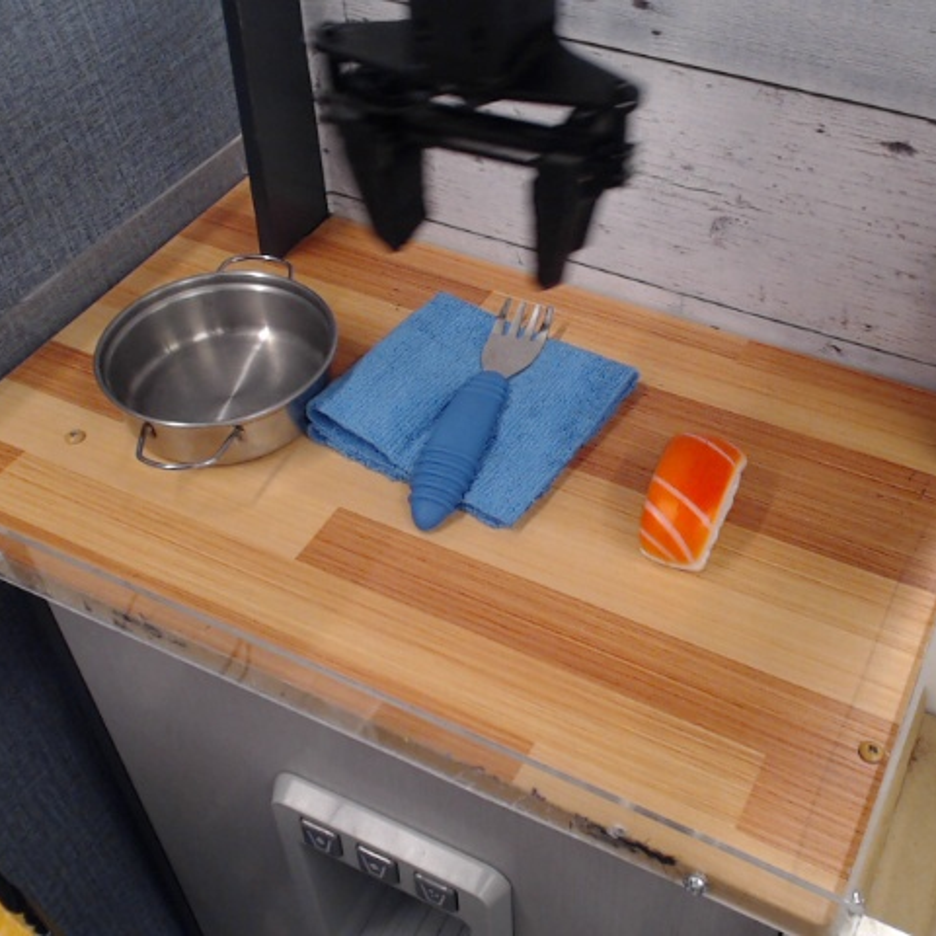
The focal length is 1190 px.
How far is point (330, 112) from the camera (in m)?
0.369
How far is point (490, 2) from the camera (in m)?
0.313
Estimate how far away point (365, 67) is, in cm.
34.7
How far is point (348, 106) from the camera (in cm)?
35.6
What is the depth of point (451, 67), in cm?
33.2
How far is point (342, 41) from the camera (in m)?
0.351
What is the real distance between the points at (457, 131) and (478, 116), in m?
0.008
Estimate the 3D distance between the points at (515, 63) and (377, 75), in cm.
4.8
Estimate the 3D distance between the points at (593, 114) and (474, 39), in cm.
4.2
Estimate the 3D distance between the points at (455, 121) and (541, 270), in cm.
5.2
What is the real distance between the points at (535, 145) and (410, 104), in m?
0.043
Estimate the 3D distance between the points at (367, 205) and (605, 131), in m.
0.081
